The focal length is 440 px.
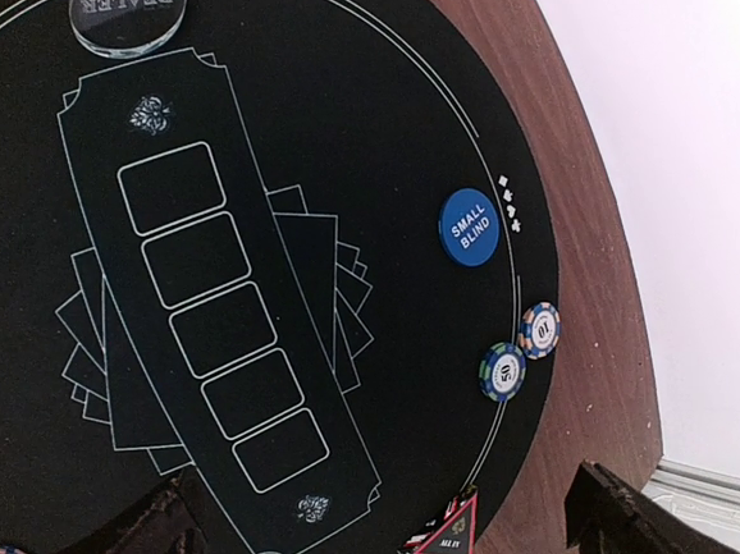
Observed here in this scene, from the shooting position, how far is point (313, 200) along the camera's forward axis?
218 mm

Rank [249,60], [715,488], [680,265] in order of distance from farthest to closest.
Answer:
[715,488], [680,265], [249,60]

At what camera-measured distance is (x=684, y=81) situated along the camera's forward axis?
10.30 inches

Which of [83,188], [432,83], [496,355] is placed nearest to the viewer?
[83,188]

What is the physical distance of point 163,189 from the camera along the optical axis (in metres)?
0.18

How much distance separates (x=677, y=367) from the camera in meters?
0.40

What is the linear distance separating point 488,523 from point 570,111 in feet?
1.14

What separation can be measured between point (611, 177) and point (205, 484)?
0.41 metres

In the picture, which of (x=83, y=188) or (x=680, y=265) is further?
(x=680, y=265)

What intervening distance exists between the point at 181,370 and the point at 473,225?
187mm

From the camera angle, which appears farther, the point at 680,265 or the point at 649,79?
the point at 680,265

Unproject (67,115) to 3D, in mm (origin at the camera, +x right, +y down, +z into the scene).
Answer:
(-139, -72, 156)

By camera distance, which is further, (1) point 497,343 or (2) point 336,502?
(1) point 497,343

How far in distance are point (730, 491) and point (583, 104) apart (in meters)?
0.52

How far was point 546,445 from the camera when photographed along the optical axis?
1.050 ft

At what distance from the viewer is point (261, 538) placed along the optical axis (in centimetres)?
20.5

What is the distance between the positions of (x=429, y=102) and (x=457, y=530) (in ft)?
0.93

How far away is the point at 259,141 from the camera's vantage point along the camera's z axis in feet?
0.67

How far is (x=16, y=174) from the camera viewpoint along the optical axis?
0.478ft

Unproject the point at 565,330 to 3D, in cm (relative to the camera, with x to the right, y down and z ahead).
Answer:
(15.7, 4.4, 32.5)

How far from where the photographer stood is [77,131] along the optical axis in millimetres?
159

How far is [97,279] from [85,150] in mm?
59

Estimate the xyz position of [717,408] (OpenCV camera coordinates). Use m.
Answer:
(0.403, 0.157, 0.377)
